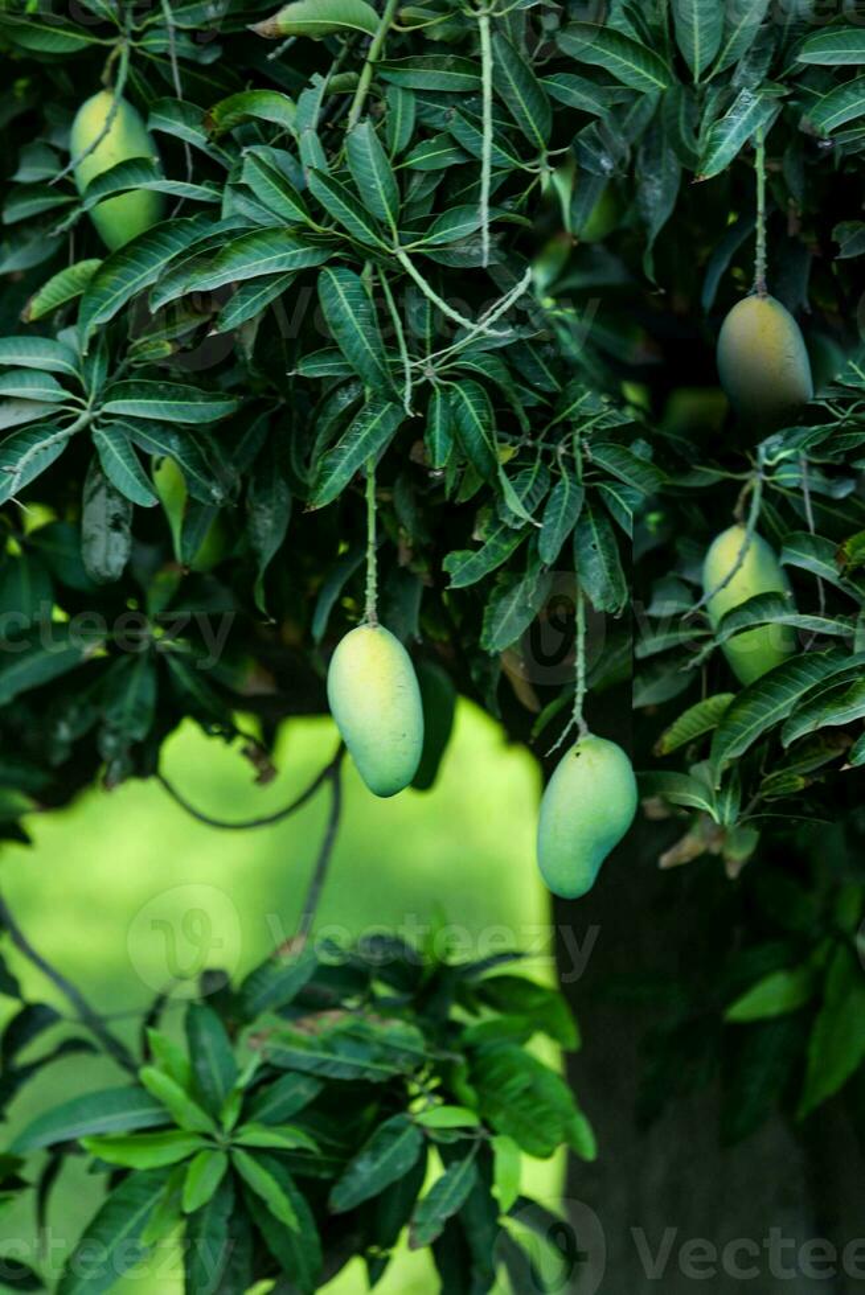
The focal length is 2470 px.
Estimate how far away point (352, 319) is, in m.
1.591
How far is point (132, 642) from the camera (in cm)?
209.8
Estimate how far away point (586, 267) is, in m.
1.732
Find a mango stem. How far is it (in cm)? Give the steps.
Pixel: (761, 218)
Edges: (761, 127), (761, 296)
Apparent size = 296 - 127 = 169 px
Actual size ≈ 11.3 cm
Depth = focal length × actual size / apparent size = 2470 × 11.3 / 169 = 165.2 cm
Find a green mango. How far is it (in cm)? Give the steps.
Pixel: (377, 707)
Edges: (361, 625), (394, 794)
Apparent size = √((394 - 361)² + (794 - 625)²) = 172 px
Actual size ≈ 11.0 cm
Depth = focal length × actual size / apparent size = 2470 × 11.0 / 172 = 158.0 cm
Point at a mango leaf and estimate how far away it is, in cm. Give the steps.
Pixel: (266, 518)
Edges: (262, 612), (270, 453)
Apparent size = √((270 - 262)² + (612 - 453)²) = 159 px
Actual size ≈ 11.8 cm
Depth = focal length × actual size / apparent size = 2470 × 11.8 / 159 = 183.3 cm
